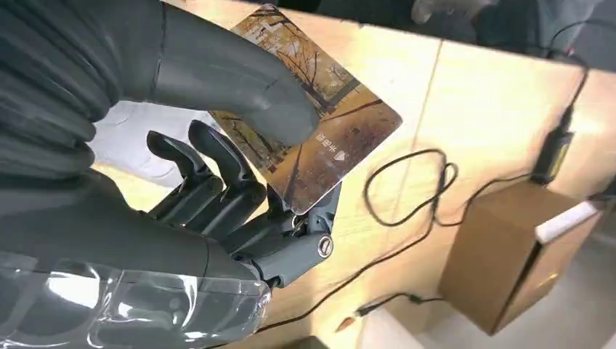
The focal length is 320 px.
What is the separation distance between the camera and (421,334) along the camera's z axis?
628 mm

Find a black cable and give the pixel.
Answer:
(434,206)

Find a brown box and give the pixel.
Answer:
[502,254]

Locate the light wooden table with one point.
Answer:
(465, 109)

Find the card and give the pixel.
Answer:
(349, 134)

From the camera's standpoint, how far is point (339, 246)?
1.206 ft
